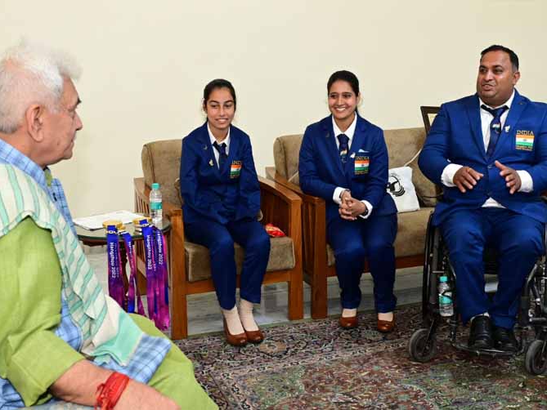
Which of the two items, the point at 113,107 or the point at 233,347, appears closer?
the point at 233,347

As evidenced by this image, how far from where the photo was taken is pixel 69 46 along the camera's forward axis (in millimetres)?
4232

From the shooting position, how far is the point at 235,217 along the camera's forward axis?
3.52m

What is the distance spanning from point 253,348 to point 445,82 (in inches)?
105

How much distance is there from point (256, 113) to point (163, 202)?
4.49 feet

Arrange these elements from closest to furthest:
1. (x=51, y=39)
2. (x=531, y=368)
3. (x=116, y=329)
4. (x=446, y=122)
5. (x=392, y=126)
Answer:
(x=116, y=329), (x=531, y=368), (x=446, y=122), (x=51, y=39), (x=392, y=126)

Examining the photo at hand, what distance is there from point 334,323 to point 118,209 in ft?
5.70

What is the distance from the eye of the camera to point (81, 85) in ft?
14.0

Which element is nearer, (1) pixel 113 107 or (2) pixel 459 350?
(2) pixel 459 350

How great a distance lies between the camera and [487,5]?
199 inches

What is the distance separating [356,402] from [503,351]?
0.66 metres

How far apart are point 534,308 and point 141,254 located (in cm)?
190

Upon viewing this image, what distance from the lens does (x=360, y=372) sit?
9.79 feet

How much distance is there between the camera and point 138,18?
14.2 ft

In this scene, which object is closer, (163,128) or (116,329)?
(116,329)

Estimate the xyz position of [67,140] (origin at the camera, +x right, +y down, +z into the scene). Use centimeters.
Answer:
(-46, -14, 160)

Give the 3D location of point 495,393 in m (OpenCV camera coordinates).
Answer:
(0.85, 0.72, 2.80)

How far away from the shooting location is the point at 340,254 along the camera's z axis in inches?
135

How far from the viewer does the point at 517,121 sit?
334cm

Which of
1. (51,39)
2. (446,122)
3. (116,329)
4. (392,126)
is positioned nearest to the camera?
(116,329)

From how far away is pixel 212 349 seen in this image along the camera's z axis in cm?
324

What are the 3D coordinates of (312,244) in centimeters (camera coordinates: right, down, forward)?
(19, 19, 356)

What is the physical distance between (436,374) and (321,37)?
2.51 m
